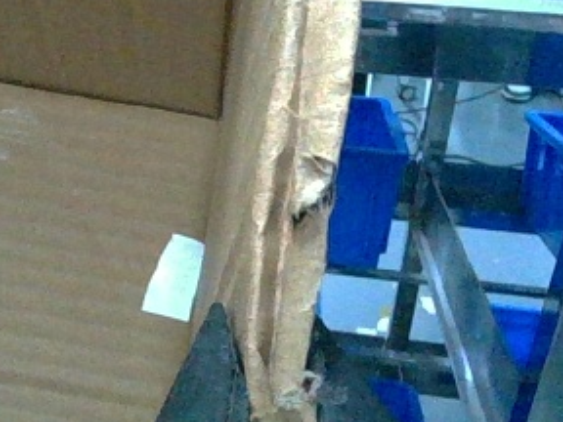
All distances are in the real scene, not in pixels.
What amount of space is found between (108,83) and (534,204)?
110.4 cm

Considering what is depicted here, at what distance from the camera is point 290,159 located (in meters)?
0.090

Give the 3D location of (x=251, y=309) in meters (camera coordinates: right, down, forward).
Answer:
(-0.004, 0.011, 0.087)

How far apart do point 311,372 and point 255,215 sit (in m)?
0.019

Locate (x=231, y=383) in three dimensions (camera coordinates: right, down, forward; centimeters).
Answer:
(-0.5, 1.7, 8.1)

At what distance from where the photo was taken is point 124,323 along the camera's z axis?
271 millimetres

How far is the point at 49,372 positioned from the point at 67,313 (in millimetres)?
21

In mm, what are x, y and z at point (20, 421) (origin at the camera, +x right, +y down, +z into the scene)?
(-86, 69, 254)

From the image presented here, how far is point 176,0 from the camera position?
245 mm

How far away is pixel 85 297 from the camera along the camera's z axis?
10.77 inches

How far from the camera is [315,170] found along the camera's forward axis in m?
0.088

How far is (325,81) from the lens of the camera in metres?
0.093

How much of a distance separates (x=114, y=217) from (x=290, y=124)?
20.5 cm

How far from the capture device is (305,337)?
0.280ft

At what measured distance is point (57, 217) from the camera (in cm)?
28.4

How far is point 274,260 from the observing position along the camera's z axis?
8.8cm
